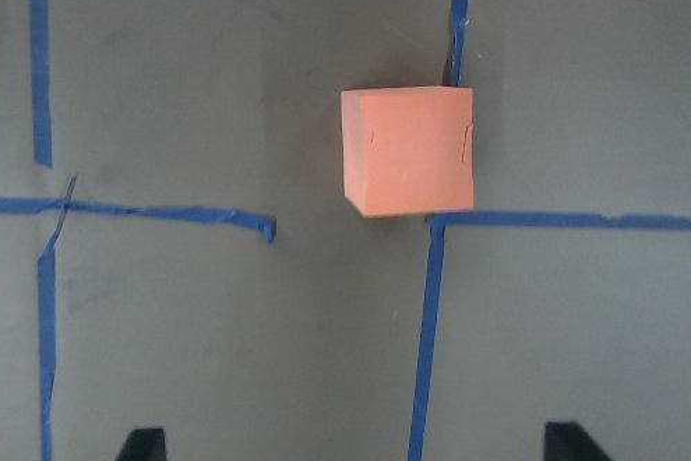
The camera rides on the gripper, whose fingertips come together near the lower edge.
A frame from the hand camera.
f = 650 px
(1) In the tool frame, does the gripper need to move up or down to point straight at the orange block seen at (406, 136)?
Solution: Up.
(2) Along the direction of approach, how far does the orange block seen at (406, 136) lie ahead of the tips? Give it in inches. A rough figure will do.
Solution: Approximately 7 in.
